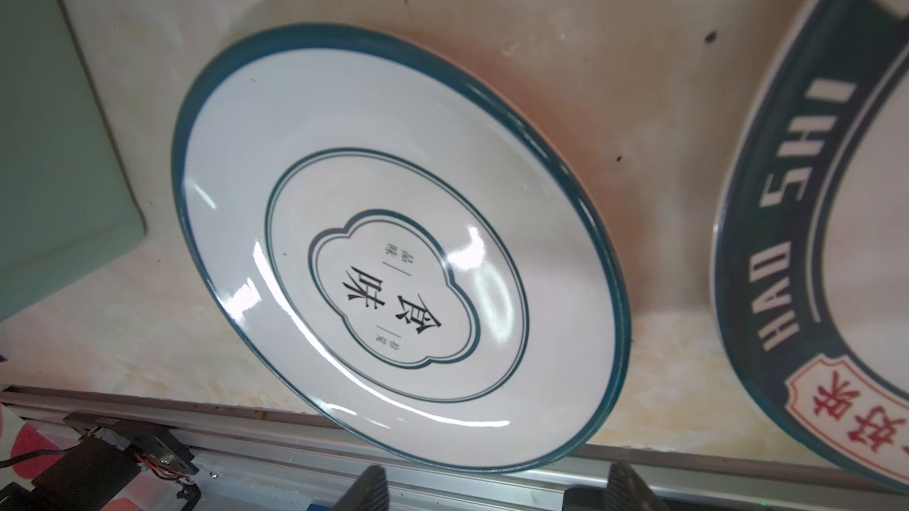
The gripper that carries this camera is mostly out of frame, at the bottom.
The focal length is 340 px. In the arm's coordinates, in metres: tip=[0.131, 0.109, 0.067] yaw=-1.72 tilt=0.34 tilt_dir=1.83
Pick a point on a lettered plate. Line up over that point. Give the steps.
Lettered plate: pixel (399, 245)
Going straight down, the gripper lands at: (533, 342)
Offset right in the image: about -0.054 m
Offset up in the image: about 0.033 m
Image right, in the arm's axes = (cos(yaw), sin(yaw)) = (cos(-1.72), sin(-1.72)) = (-0.149, -0.989)
Image up, in the arm's axes = (-sin(yaw), cos(yaw)) = (0.989, -0.149)
Move = offset right * image right + offset up * image up = -0.054 * (-0.149, -0.989) + 0.033 * (0.989, -0.149) = (0.041, 0.048) m
Goal = tip + move = (0.131, 0.109) + (0.041, 0.048) = (0.172, 0.157) m
Distance to move = sqrt(0.041^2 + 0.048^2) = 0.063 m
Already lined up (within 0.02 m)? 0.063 >= 0.02, so no
